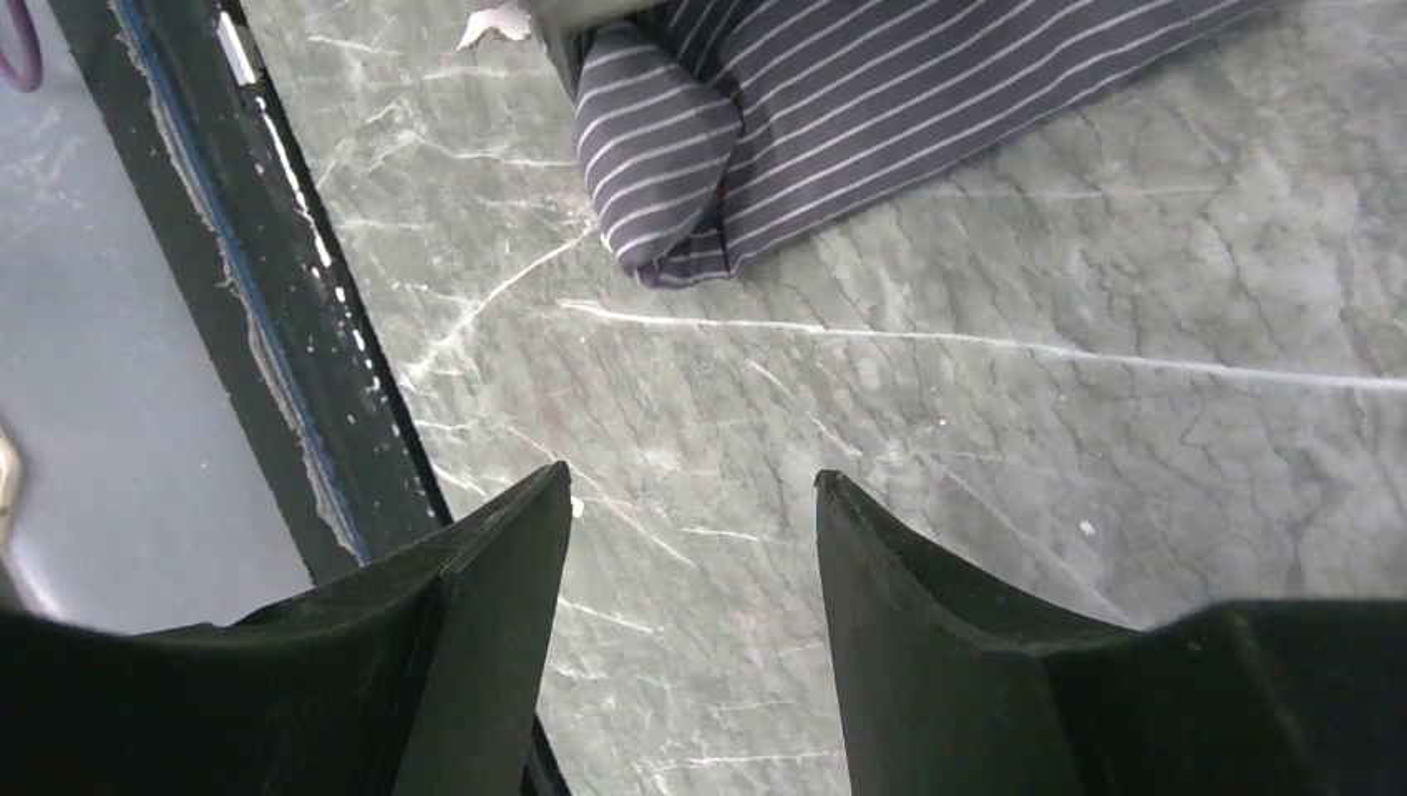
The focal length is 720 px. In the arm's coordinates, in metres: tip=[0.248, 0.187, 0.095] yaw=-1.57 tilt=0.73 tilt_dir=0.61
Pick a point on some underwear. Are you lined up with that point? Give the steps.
Underwear: at (697, 116)
Where the gripper would land, going straight down: (828, 383)
Error right in the picture ≈ -0.024 m
Error up in the picture ≈ 0.076 m
Picture right, in the arm's axes = (cos(yaw), sin(yaw)) = (cos(-1.57), sin(-1.57)) = (0.001, -1.000)
Picture up, in the arm's axes = (-sin(yaw), cos(yaw)) = (1.000, 0.001)
Move = error right · picture right + error up · picture up = -0.024 · (0.001, -1.000) + 0.076 · (1.000, 0.001) = (0.076, 0.024) m
Goal = tip + move = (0.248, 0.187) + (0.076, 0.024) = (0.324, 0.211) m
Length of the move = √(0.076² + 0.024²) = 0.080 m
Lined up (within 0.02 m)? 0.080 ≥ 0.02, so no
